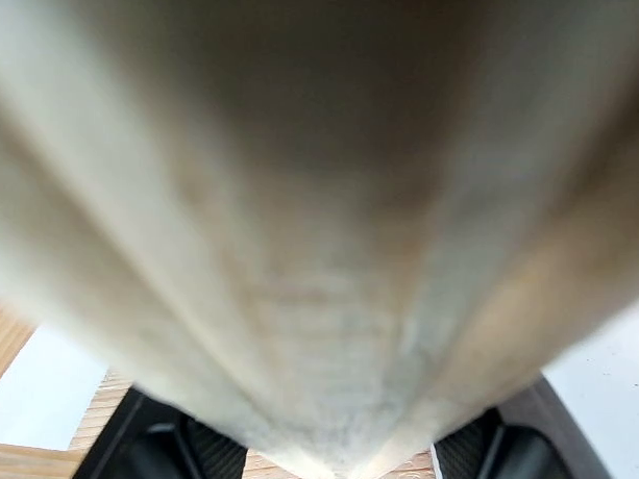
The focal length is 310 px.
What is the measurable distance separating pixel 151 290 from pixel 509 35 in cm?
6.6

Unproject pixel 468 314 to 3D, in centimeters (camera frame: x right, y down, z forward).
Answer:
(2.4, 1.2, 4.8)

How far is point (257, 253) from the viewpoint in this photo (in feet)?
0.17

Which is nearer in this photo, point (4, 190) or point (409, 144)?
point (409, 144)

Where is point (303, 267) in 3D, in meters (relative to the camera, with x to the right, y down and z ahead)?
(-0.002, 0.005, 0.051)

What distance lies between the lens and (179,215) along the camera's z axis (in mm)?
54

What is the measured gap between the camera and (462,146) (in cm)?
4.4

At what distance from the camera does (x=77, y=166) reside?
0.06 m

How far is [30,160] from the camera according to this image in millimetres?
64

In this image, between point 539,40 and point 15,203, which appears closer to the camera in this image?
point 539,40

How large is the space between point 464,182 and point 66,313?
0.291ft

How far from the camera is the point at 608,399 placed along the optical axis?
18.2 centimetres

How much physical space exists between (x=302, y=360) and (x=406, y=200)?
0.03 m

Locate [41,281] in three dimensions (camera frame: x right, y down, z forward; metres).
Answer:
(-0.065, 0.010, 0.076)

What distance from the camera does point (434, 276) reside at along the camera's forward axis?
0.05 m

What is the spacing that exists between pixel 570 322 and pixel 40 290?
11.3cm

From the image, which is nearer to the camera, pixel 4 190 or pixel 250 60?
pixel 250 60

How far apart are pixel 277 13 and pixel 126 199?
1.49 inches

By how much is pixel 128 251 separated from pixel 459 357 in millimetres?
60

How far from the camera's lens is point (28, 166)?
0.213 ft

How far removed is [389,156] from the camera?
0.149ft
